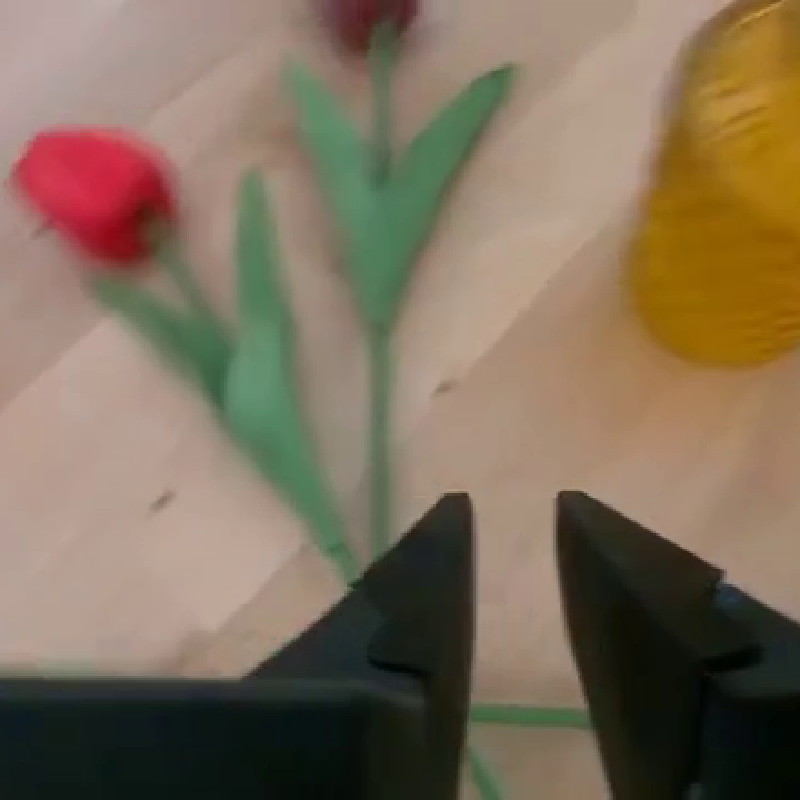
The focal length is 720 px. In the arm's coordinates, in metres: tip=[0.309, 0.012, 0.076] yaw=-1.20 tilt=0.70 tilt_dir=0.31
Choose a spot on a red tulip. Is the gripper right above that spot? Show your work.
Red tulip: pixel (96, 187)
Where the gripper would land: (462, 594)
Offset right in the image ≈ -0.108 m
Offset up in the image ≈ 0.113 m
Image right, in the arm's axes = (cos(yaw), sin(yaw)) = (cos(-1.20), sin(-1.20)) = (0.362, -0.932)
Image up, in the arm's axes = (-sin(yaw), cos(yaw)) = (0.932, 0.362)
Move = offset right · image right + offset up · image up = -0.108 · (0.362, -0.932) + 0.113 · (0.932, 0.362) = (0.066, 0.142) m
Goal = tip + move = (0.309, 0.012) + (0.066, 0.142) = (0.375, 0.154) m
Distance to move = √(0.066² + 0.142²) = 0.157 m
Lined up (within 0.02 m)? 0.157 ≥ 0.02, so no
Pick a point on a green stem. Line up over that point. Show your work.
Green stem: pixel (376, 423)
Where the gripper would land: (462, 594)
Offset right in the image ≈ -0.025 m
Offset up in the image ≈ 0.049 m
Image right, in the arm's axes = (cos(yaw), sin(yaw)) = (cos(-1.20), sin(-1.20)) = (0.362, -0.932)
Image up, in the arm's axes = (-sin(yaw), cos(yaw)) = (0.932, 0.362)
Move = offset right · image right + offset up · image up = -0.025 · (0.362, -0.932) + 0.049 · (0.932, 0.362) = (0.037, 0.041) m
Goal = tip + move = (0.309, 0.012) + (0.037, 0.041) = (0.346, 0.053) m
Distance to move = √(0.037² + 0.041²) = 0.055 m
Lined up already (within 0.02 m)? 0.055 ≥ 0.02, so no
